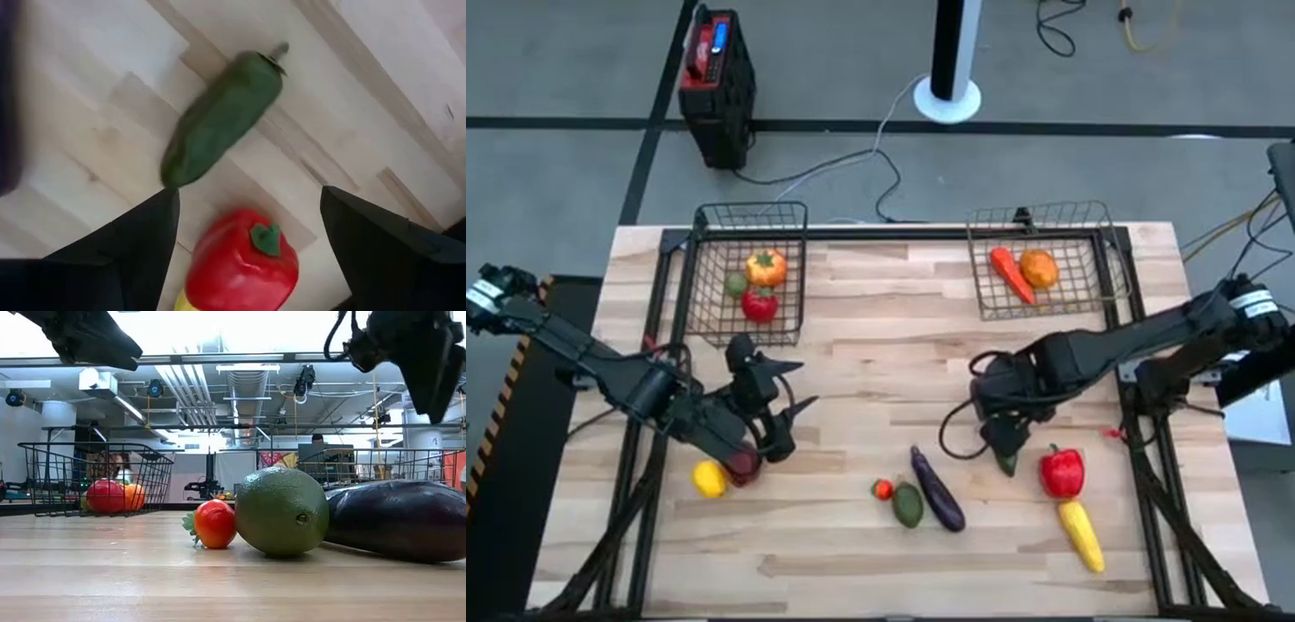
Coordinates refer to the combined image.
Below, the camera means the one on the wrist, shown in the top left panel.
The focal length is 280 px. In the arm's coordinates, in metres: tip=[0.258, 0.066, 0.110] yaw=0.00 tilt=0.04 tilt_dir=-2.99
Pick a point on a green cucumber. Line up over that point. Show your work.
Green cucumber: at (219, 116)
Spot straight below the gripper: (252, 133)
Gap right in the image ≈ -0.022 m
Gap up in the image ≈ 0.012 m
Image right, in the arm's axes = (cos(yaw), sin(yaw)) = (cos(0.00), sin(0.00)) = (1.000, 0.000)
Image up, in the arm's axes = (-sin(yaw), cos(yaw)) = (0.000, 1.000)
Move = gap right × image right + gap up × image up = -0.022 × (1.000, 0.000) + 0.012 × (0.000, 1.000) = (-0.022, 0.012) m
Goal = tip + move = (0.258, 0.066) + (-0.022, 0.012) = (0.236, 0.078) m
Length of the move = √((-0.022)² + 0.012²) = 0.025 m
Already lined up (within 0.02 m)? 0.025 ≥ 0.02, so no
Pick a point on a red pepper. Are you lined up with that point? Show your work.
Red pepper: at (241, 264)
Spot straight below the gripper: (252, 133)
Gap right in the image ≈ -0.006 m
Gap up in the image ≈ -0.080 m
Image right, in the arm's axes = (cos(yaw), sin(yaw)) = (cos(0.00), sin(0.00)) = (1.000, 0.000)
Image up, in the arm's axes = (-sin(yaw), cos(yaw)) = (0.000, 1.000)
Move = gap right × image right + gap up × image up = -0.006 × (1.000, 0.000) + (-0.080) × (0.000, 1.000) = (-0.006, -0.080) m
Goal = tip + move = (0.258, 0.066) + (-0.006, -0.080) = (0.252, -0.014) m
Length of the move = √((-0.006)² + (-0.080)²) = 0.080 m
Lined up (within 0.02 m)? 0.080 ≥ 0.02, so no
